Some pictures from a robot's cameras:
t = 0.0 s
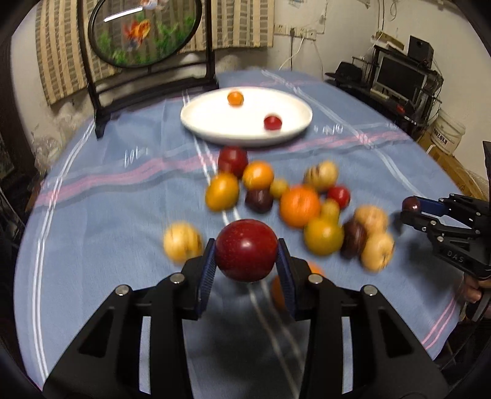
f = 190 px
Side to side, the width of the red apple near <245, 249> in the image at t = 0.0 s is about 3.5 cm.
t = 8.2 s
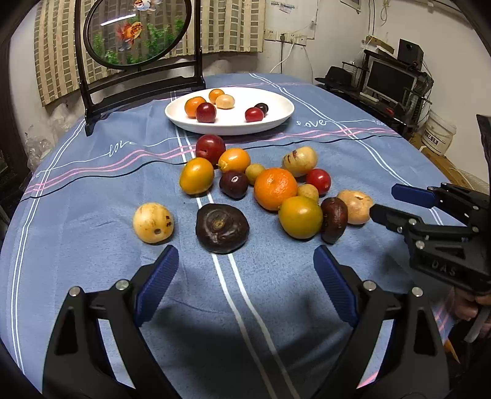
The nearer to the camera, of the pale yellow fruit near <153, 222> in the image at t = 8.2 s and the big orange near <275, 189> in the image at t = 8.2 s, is the pale yellow fruit.
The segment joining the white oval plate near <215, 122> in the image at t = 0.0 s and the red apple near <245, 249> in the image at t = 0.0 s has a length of 30.7 cm.
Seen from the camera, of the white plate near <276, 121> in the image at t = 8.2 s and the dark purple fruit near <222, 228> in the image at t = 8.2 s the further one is the white plate.
